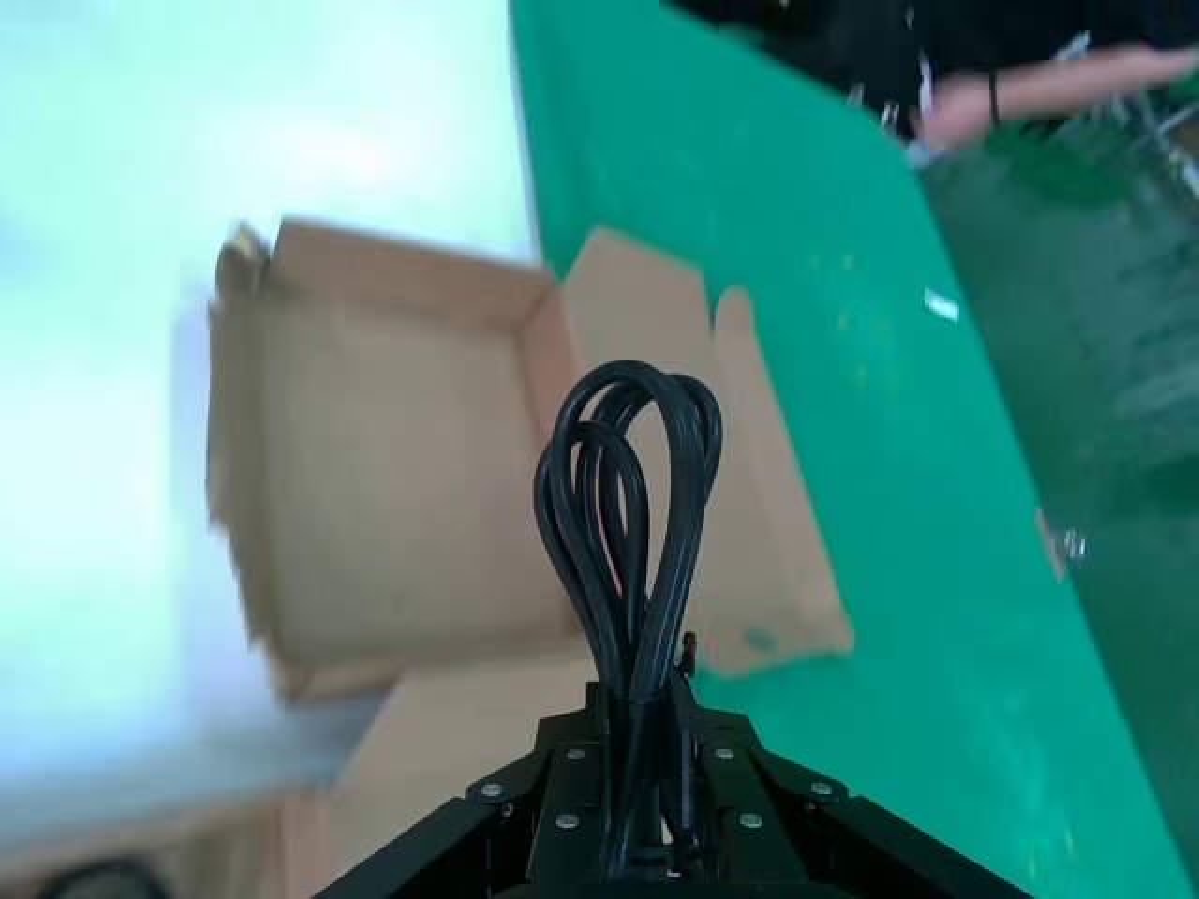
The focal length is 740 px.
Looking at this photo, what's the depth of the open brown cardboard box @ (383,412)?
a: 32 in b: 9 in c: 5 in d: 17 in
d: 17 in
